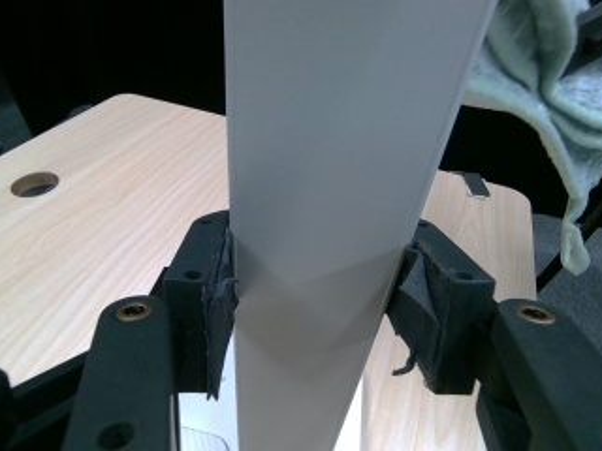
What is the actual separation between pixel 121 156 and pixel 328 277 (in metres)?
0.465

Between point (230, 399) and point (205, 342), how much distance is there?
0.207m

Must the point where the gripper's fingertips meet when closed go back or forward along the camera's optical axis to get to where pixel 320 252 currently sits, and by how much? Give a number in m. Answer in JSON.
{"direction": "back", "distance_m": 0.021}

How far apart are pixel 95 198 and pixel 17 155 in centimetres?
14.8

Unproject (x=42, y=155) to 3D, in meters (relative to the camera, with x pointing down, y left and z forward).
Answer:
(-0.086, 0.317, 0.479)

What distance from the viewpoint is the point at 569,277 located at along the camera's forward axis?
4.448ft

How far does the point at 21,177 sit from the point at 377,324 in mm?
482

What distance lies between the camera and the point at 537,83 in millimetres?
198

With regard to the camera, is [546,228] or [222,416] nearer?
[222,416]

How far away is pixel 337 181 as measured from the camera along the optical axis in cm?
8.3

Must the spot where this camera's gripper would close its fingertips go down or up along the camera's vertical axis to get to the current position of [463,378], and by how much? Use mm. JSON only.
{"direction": "down", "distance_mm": 22}

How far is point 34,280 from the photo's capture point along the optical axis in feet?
1.096

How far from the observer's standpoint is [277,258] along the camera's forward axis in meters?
0.094

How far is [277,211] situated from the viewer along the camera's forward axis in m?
0.087

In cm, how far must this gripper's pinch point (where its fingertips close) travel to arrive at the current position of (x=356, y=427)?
18.5

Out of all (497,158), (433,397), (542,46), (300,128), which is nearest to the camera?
(300,128)

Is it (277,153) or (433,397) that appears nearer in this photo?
(277,153)

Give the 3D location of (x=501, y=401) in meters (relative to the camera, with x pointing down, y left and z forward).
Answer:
(0.029, -0.033, 0.069)

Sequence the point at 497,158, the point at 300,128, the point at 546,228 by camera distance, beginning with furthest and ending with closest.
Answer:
1. the point at 546,228
2. the point at 497,158
3. the point at 300,128

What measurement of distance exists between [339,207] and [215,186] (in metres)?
0.390

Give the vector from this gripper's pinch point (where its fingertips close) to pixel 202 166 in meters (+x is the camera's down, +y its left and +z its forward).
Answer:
(-0.079, 0.123, 0.374)

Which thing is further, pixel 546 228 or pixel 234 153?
pixel 546 228

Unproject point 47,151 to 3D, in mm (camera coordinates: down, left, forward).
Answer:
(-93, 315, 487)

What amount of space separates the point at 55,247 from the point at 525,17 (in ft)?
1.282

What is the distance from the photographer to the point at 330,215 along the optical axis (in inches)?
3.44

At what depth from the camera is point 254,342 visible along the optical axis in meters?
0.116

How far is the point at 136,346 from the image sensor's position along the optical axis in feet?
0.193
